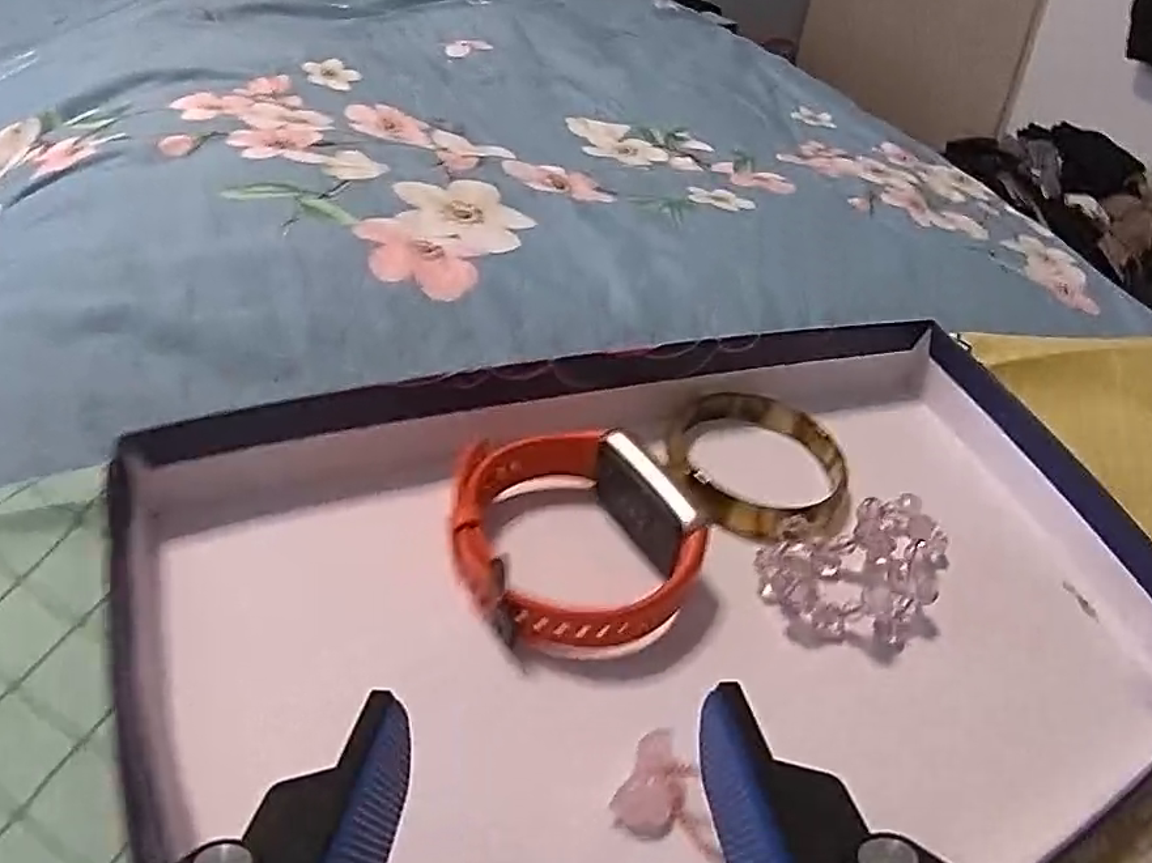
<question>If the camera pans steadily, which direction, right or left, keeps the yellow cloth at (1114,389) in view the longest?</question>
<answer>right</answer>
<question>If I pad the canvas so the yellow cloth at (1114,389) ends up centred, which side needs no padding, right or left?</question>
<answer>left</answer>
